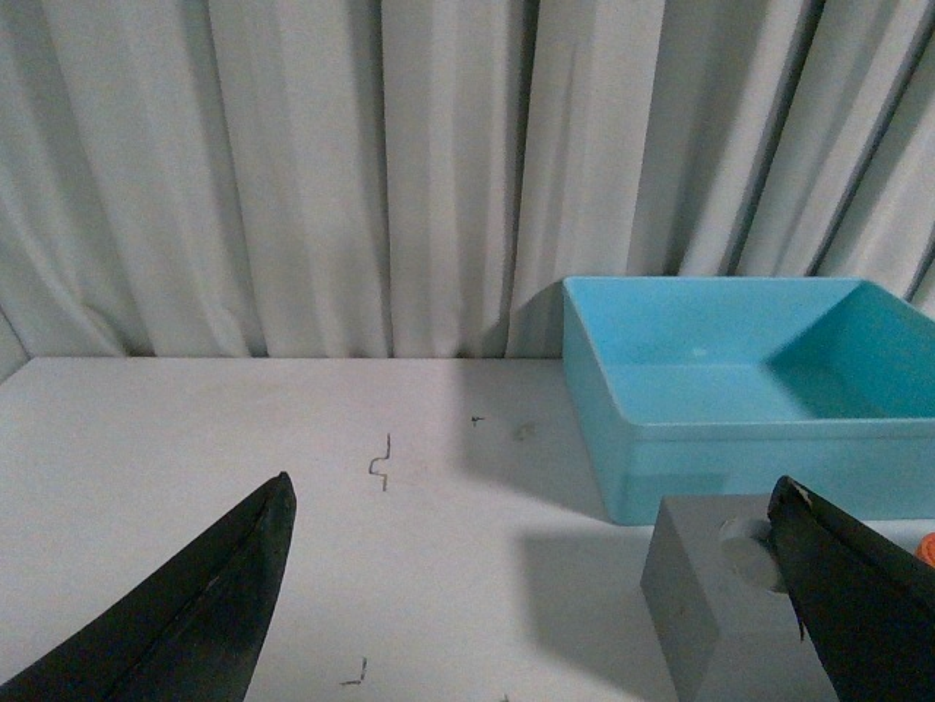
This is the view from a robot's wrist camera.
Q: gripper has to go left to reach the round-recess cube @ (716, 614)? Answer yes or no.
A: No.
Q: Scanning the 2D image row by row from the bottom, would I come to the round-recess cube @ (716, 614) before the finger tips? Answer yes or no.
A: Yes.
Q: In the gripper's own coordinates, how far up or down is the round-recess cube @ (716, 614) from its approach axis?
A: Down: 7.0 in.
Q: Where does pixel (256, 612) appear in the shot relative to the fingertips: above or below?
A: Below.
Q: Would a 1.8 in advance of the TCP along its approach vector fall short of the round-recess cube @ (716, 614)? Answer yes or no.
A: Yes.
